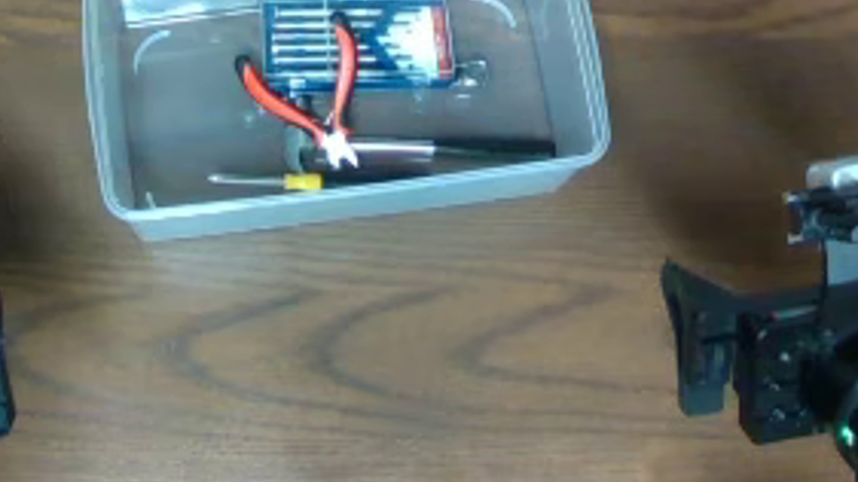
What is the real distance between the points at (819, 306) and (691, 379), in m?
0.067
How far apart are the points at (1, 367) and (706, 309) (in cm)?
33.3
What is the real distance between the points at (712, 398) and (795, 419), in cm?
3.8
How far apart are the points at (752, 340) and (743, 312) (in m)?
0.015
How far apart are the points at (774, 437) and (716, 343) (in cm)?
5.2
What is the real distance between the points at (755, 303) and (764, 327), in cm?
1.7
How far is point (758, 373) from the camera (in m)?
0.623
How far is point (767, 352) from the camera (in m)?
0.618
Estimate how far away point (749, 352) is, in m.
0.622
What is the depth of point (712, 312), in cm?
63.0
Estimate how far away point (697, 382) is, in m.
0.647
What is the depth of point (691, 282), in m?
0.664
